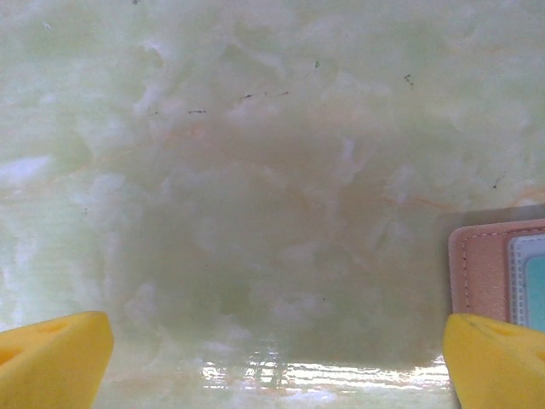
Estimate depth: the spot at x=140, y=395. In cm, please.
11.4 centimetres.
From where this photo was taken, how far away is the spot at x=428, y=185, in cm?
10.6 centimetres.
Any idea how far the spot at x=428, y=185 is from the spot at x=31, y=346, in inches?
4.4 inches.
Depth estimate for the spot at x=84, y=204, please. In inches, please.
4.4 inches.
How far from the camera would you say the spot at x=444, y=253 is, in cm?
10.6 centimetres.
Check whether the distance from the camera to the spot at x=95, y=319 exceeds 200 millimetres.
No.
